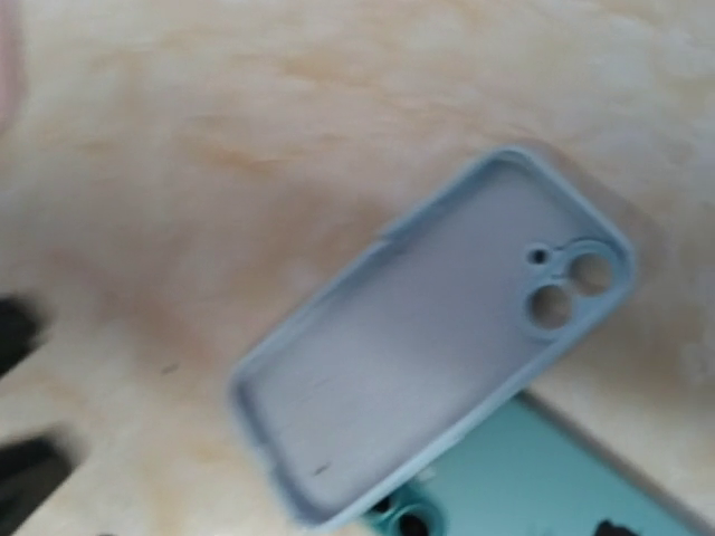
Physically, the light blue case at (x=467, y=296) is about 163 mm in length.
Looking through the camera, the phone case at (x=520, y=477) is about 184 mm away.
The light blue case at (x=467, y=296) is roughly 80 mm across.
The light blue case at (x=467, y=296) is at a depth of 211 mm.
